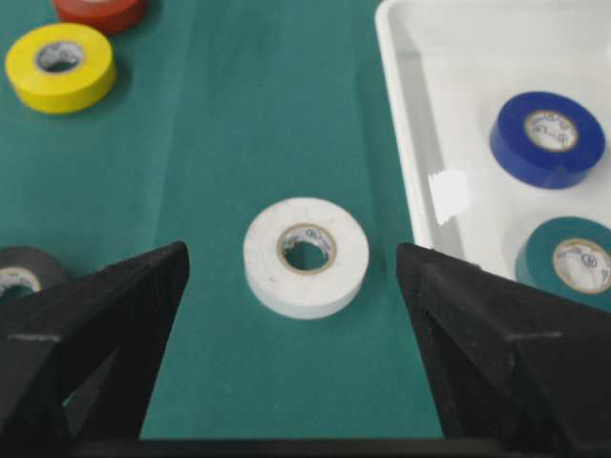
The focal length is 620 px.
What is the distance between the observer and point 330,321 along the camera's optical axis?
1.185 ft

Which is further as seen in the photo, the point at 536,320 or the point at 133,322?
the point at 133,322

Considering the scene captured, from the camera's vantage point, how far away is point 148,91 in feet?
1.465

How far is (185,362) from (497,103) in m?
0.292

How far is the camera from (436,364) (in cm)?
12.7

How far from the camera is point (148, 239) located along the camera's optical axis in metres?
0.383

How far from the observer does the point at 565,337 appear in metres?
0.088

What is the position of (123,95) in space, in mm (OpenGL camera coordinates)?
(-127, 101, -443)

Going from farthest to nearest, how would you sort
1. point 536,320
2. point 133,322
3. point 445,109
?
point 445,109, point 133,322, point 536,320

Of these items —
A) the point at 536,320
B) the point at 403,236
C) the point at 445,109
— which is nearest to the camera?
the point at 536,320

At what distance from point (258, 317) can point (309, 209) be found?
74mm

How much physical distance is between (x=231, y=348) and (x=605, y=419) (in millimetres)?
286

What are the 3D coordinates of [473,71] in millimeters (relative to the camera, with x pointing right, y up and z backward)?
(131, 127, -474)

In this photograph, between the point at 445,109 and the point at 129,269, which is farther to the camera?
the point at 445,109

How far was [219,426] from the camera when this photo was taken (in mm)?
328

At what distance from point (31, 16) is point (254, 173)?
0.230 metres

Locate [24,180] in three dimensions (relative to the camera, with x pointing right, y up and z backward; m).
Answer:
(-0.180, 0.037, -0.401)

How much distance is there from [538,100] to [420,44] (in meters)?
0.102

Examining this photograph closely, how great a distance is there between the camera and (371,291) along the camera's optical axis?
0.372m

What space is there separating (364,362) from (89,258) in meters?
0.175

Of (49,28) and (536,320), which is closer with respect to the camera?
(536,320)

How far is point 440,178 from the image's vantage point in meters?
0.418

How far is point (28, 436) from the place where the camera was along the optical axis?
82mm
